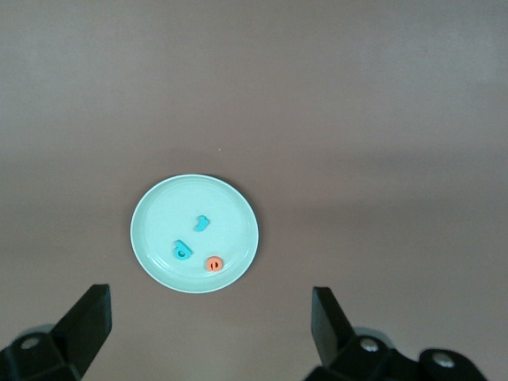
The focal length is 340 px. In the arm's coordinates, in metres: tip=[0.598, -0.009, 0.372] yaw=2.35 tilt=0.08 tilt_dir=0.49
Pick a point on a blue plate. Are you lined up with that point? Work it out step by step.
Blue plate: pixel (196, 210)
Going straight down, the gripper lands at: (233, 162)
Error right in the picture ≈ -0.059 m
Error up in the picture ≈ -0.077 m
Picture right, in the arm's axes = (cos(yaw), sin(yaw)) = (cos(2.35), sin(2.35)) = (-0.703, 0.711)
Picture up, in the arm's axes = (-sin(yaw), cos(yaw)) = (-0.711, -0.703)
Move = error right × picture right + error up × picture up = -0.059 × (-0.703, 0.711) + (-0.077) × (-0.711, -0.703) = (0.096, 0.012) m
Target = tip + move = (0.598, -0.009) + (0.096, 0.012) = (0.694, 0.003) m
Length of the move = √(0.096² + 0.012²) = 0.097 m
Lined up (within 0.02 m)? 0.097 ≥ 0.02, so no
